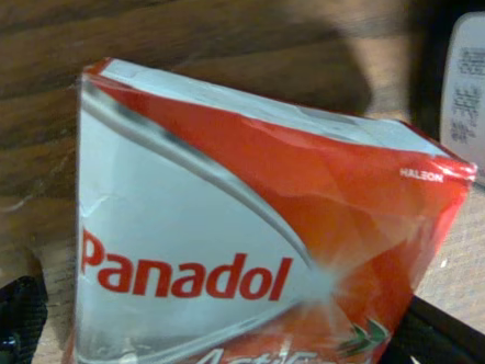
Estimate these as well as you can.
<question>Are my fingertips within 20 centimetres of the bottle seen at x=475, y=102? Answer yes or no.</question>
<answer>yes</answer>
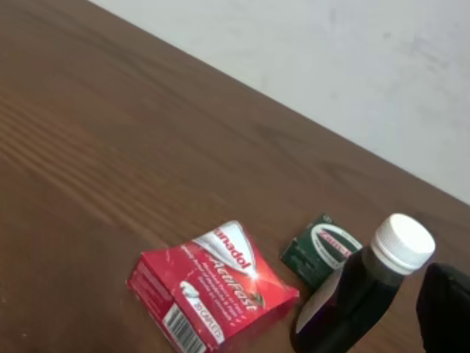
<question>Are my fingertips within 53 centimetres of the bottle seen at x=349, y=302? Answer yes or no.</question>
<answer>yes</answer>
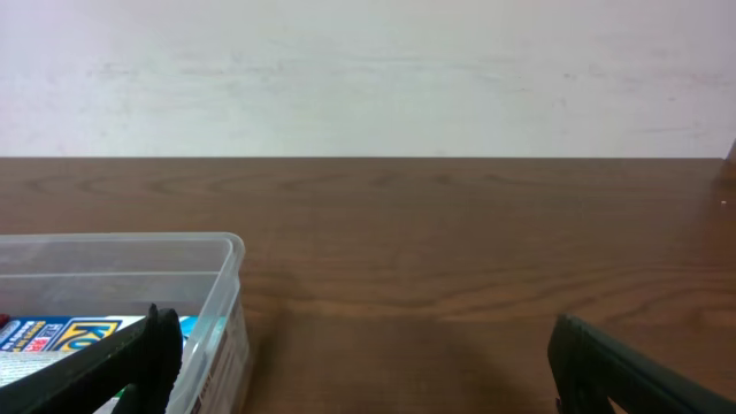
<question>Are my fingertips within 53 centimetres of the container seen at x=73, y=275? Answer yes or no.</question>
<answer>yes</answer>
